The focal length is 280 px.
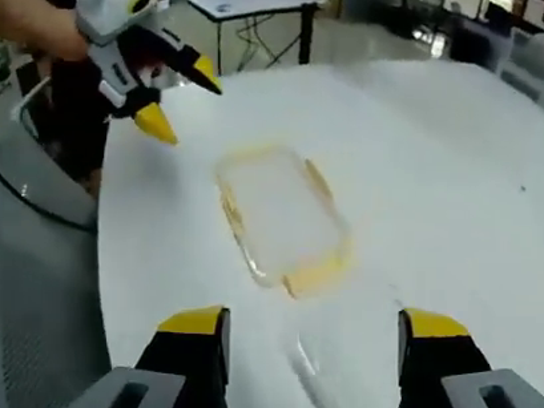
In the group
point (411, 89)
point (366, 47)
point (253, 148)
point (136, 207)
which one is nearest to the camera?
point (136, 207)

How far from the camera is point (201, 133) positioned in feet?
1.317

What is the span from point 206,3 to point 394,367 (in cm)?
77.5

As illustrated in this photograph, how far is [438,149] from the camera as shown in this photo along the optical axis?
1.251ft

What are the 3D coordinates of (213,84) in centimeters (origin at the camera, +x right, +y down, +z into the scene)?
(-6.7, -12.8, 28.4)

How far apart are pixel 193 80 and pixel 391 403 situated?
14.24 inches

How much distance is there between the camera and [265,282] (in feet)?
0.808

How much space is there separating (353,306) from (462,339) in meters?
0.164

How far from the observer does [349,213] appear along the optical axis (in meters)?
0.299

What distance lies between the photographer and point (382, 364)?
0.190 metres

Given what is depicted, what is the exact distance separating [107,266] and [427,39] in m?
5.262

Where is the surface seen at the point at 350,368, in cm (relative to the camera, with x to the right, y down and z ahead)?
(5.8, 13.3, 19.1)

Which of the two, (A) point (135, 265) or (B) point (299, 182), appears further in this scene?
(B) point (299, 182)

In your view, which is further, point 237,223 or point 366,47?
point 366,47

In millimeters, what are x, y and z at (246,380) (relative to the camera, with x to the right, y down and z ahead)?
(-24, 138, 188)

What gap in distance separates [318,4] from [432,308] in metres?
0.619

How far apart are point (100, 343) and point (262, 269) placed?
0.189 m

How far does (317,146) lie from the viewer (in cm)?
37.7

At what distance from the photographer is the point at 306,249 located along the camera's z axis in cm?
26.8

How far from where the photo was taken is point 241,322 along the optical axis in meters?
0.222

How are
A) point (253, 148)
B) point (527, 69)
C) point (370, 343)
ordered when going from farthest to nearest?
1. point (527, 69)
2. point (253, 148)
3. point (370, 343)

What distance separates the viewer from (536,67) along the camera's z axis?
116.3 centimetres
